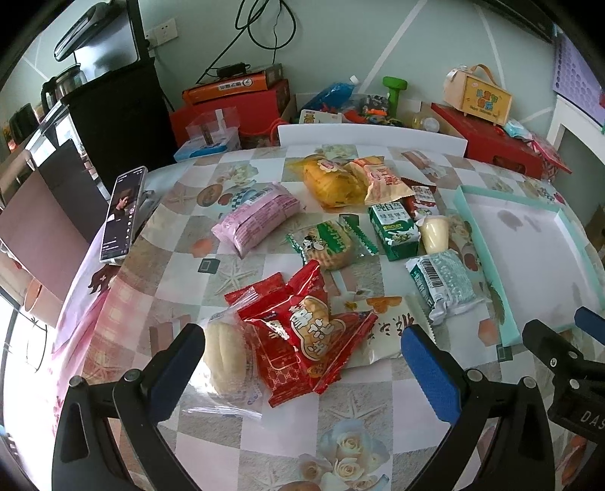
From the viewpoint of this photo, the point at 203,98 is 44.5 centimetres away.
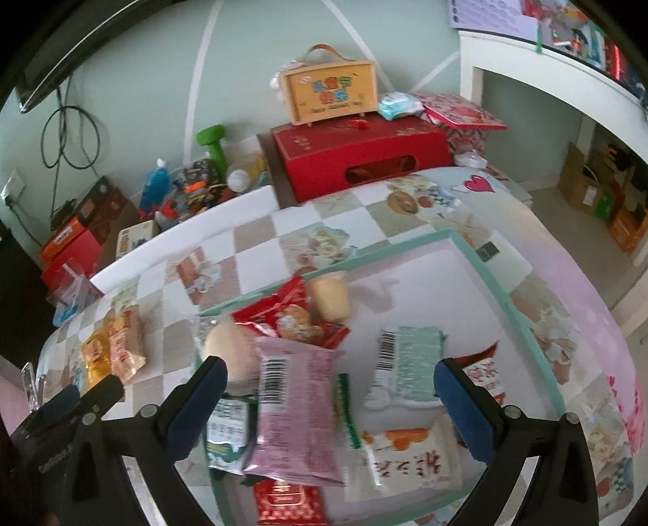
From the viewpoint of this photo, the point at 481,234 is 24.8 centimetres away.
